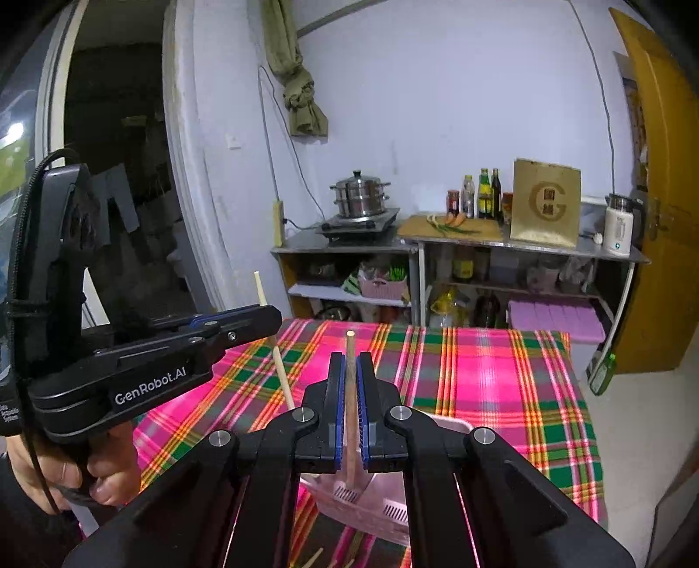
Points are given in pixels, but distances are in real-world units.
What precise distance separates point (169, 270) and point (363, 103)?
8.947ft

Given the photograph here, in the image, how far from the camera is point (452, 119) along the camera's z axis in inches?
43.33

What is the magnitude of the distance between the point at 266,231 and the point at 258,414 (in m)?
1.05

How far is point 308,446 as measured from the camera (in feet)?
0.22

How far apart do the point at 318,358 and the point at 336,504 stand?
332 mm

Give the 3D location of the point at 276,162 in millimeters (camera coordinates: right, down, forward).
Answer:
(-374, -690, 1264)

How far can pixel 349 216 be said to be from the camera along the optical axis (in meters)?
1.26

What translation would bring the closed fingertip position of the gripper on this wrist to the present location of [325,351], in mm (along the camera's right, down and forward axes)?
(-46, 81, 407)

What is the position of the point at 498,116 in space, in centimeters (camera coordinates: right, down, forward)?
(76.7, -89.9, 98.4)

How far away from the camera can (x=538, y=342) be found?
437 mm

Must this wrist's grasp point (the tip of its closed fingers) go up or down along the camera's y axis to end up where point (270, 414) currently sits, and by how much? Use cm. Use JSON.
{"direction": "down", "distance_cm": 16.4}

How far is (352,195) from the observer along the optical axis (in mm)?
1206

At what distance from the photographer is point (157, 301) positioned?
2.54 meters

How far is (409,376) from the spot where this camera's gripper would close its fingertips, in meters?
0.35

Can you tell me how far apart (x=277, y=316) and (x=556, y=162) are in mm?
1530

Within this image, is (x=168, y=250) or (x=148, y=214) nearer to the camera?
(x=148, y=214)

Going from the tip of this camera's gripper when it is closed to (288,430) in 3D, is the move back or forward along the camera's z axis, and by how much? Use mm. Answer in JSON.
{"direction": "back", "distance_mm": 59}

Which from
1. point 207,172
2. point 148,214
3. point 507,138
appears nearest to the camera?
point 207,172

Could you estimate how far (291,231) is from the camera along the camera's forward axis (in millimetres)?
1438

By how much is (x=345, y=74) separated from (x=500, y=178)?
41.16 inches

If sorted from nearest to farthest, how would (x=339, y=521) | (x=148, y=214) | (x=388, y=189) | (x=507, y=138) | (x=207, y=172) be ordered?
(x=339, y=521) → (x=207, y=172) → (x=507, y=138) → (x=388, y=189) → (x=148, y=214)

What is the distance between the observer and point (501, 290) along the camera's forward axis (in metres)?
1.31

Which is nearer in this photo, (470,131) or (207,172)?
(207,172)

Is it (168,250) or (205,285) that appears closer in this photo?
(205,285)

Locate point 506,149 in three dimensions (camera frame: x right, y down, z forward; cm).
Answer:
(81.1, -73.4, 105.2)

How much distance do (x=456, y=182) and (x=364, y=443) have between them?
57.47 inches

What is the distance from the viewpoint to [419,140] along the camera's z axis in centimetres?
123.0
